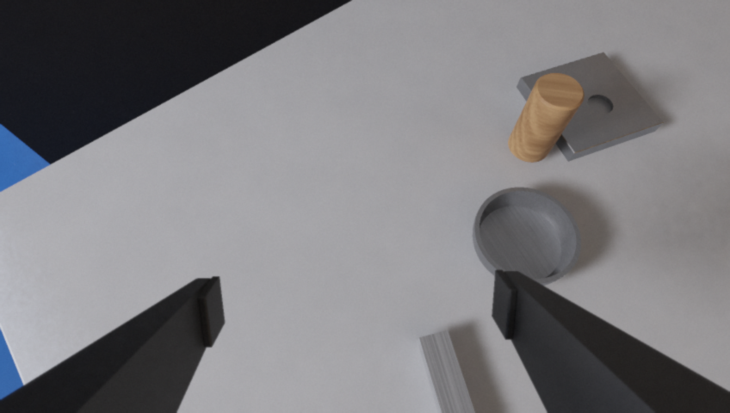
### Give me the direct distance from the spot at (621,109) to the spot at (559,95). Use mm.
94

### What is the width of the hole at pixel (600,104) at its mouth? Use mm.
19

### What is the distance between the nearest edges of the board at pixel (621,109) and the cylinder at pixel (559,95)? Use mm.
5

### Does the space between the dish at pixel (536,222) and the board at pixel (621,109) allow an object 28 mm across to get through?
Yes

